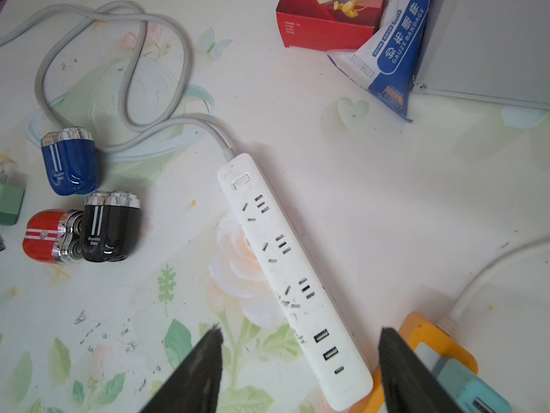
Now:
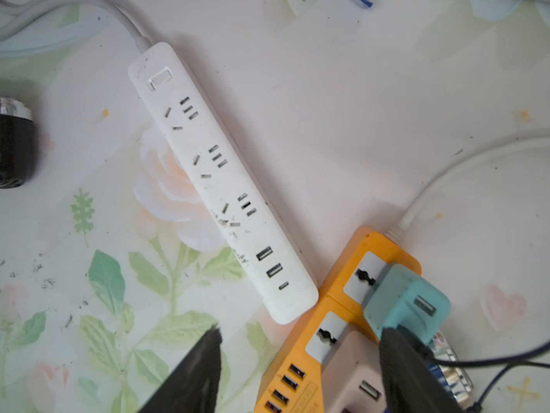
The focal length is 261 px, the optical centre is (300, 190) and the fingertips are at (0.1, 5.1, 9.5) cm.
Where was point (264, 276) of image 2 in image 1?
[320, 358]
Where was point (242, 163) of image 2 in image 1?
[302, 250]
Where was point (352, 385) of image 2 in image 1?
out of view
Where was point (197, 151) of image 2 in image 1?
[266, 239]
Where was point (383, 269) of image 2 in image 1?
[438, 362]
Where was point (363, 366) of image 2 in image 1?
out of view
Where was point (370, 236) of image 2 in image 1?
[422, 327]
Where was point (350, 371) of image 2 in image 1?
out of view
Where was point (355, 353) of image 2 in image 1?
out of view
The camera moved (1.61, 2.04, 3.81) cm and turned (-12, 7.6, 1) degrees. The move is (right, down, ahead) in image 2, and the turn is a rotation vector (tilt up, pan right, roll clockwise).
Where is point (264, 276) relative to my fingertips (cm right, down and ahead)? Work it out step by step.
In image 1: (320, 358)
Lens distortion: small
With the camera's turn undone = (320, 358) rotated by (12, -7.6, -1) degrees = (287, 289)
Disparity in x = 287 - 264 = 23 px
Pixels from centre = 287 - 300 = -13 px
Depth = (focal length · move right - pixels from centre · move ahead) / disparity = (261 · 1.61 - (-13) · 3.81) / 23 = (420.21 - (-49.53)) / 23 = 469.74 / 23 = 20.4 cm
Right of the camera ≈ -2.8 cm
Down from the camera ≈ 6.2 cm
Offset = (right, down, depth) - fingertips = (-2.8, 6.2, 20.4) - (0.1, 5.1, 9.5) = (-2.9, 1.1, 10.9) cm
Between the fingers? no
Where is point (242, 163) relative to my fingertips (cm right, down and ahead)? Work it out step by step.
In image 1: (302, 250)
Lens distortion: small, but non-square pixels can throw off triangulation
Depth by eye ≈ 20.3 cm
Right of the camera = (x - centre x) · depth / focal length = (242 - 300) · 20.3 / 261 = -4.5 cm
Down from the camera = (y - centre y) · depth / focal length = (163 - 190) · 20.3 / 261 = -2.1 cm
Offset = (right, down, depth) - fingertips = (-4.5, -2.1, 20.3) - (0.1, 5.1, 9.5) = (-4.6, -7.2, 10.8) cm
Between the fingers? no
